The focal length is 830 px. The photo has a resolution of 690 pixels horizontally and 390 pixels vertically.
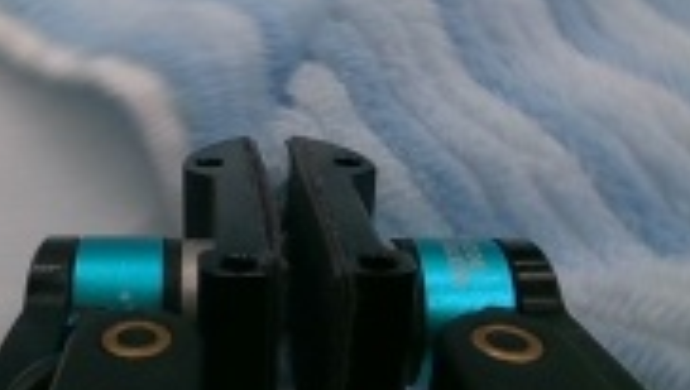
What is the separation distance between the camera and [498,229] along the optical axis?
10.8 centimetres

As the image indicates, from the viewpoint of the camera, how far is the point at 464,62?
0.138m

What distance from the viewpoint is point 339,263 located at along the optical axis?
7.8 cm

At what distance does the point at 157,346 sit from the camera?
6.9cm

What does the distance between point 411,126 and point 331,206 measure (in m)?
0.034

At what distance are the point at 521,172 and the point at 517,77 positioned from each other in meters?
0.033

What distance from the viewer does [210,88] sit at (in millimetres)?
116

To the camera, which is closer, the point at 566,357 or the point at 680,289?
the point at 566,357

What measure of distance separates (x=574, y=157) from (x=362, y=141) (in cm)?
3.1

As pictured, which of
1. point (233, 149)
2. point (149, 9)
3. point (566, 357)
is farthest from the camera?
point (149, 9)

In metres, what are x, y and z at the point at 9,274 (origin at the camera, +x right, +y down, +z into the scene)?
(-0.048, 0.012, 0.112)

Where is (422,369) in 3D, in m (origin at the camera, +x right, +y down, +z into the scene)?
(0.007, 0.017, 0.083)

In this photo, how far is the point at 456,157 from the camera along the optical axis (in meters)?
0.113

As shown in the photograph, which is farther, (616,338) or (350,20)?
(350,20)

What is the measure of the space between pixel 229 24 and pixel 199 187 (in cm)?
4.1

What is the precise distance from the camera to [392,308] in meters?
0.078

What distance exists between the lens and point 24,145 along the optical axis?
0.403 feet

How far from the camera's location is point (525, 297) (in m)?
0.085

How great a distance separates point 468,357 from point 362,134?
50 mm

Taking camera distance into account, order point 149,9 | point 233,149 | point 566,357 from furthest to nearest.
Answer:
point 149,9, point 233,149, point 566,357

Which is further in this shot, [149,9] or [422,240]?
[149,9]

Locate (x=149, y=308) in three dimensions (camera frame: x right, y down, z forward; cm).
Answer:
(-1.9, 1.1, 8.0)
